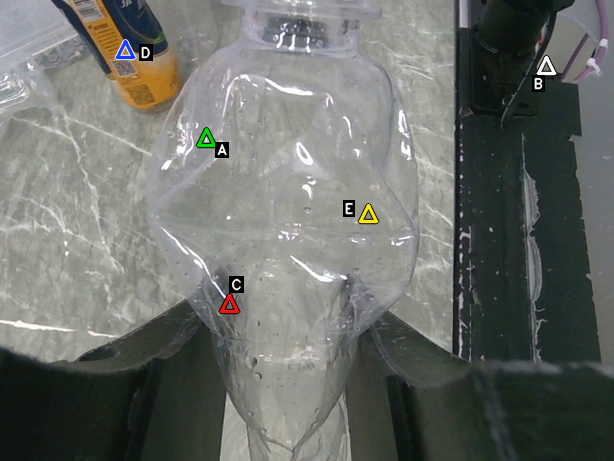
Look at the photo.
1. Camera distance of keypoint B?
455 mm
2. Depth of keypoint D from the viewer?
365 mm
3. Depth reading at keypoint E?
85 mm
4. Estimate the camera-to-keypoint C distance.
84 mm
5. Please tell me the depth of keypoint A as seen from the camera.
83 mm
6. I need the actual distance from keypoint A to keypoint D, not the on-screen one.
345 mm
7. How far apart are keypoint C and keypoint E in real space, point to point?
34 mm
